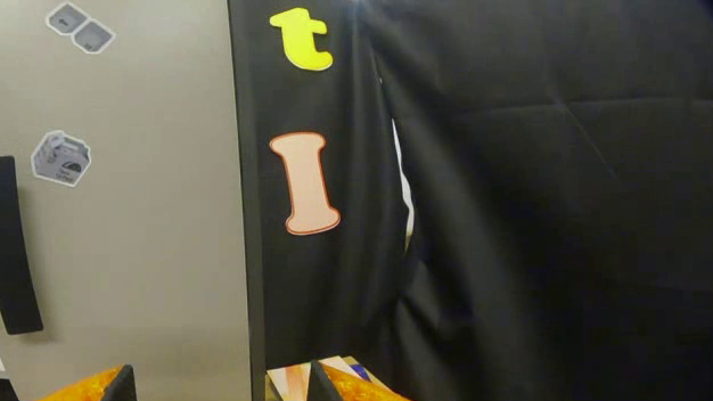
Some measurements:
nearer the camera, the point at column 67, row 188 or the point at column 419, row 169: the point at column 67, row 188
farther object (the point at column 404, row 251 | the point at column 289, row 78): the point at column 404, row 251
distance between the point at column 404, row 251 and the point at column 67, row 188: 104.5 centimeters
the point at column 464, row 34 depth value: 82.8 centimeters
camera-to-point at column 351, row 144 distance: 109.5 centimeters
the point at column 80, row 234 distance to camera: 21.6 centimeters
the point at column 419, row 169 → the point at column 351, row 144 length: 22.3 centimeters
